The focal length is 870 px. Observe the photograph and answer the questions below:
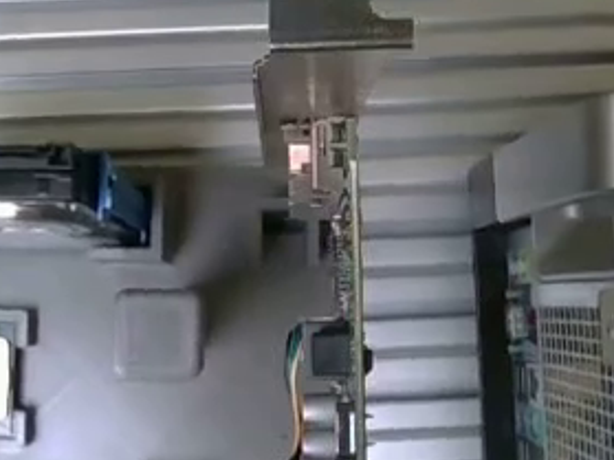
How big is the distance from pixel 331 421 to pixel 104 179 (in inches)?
6.34

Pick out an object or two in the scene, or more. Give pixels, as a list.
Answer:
- gpu (337,318)

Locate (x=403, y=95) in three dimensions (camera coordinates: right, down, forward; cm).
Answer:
(4.7, -6.6, 43.6)

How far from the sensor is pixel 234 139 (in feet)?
1.405

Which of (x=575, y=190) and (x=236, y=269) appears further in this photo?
(x=236, y=269)

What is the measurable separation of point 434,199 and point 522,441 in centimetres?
12.2

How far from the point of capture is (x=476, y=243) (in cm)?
41.6

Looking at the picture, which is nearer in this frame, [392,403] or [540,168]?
[540,168]

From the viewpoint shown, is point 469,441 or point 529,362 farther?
point 469,441

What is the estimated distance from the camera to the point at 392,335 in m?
0.426

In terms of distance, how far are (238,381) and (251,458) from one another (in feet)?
0.123

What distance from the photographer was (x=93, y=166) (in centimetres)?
28.6

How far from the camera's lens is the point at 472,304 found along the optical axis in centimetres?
42.9

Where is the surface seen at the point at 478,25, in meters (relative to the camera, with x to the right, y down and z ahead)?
(0.085, -0.102, 0.441)

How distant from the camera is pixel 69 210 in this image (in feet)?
0.902

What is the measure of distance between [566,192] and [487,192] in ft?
0.324

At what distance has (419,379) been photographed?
0.424 meters

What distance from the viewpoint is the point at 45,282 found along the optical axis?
41.0 cm
